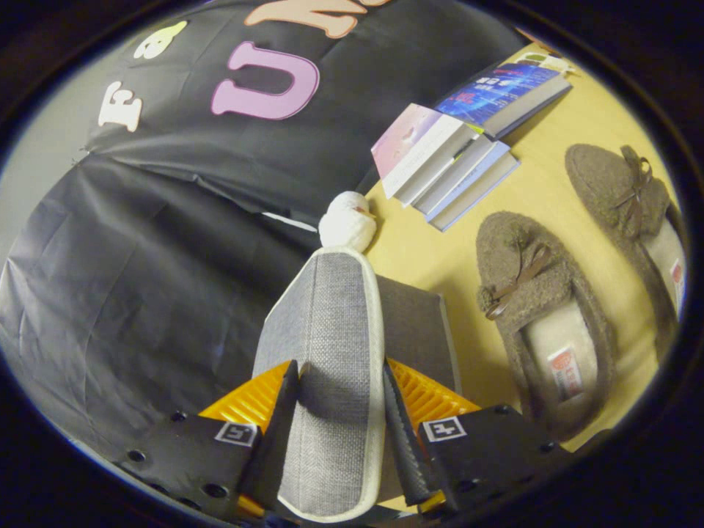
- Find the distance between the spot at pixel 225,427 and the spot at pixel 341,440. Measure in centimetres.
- I get 6.4 centimetres.
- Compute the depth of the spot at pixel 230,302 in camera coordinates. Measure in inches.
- 24.0 inches or so.
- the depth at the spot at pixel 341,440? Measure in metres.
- Its depth is about 0.090 metres.
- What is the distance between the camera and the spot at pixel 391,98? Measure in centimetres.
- Somewhere near 53.7 centimetres.
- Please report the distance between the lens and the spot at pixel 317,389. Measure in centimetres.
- About 11.5 centimetres.
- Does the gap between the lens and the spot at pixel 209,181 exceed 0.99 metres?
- No.
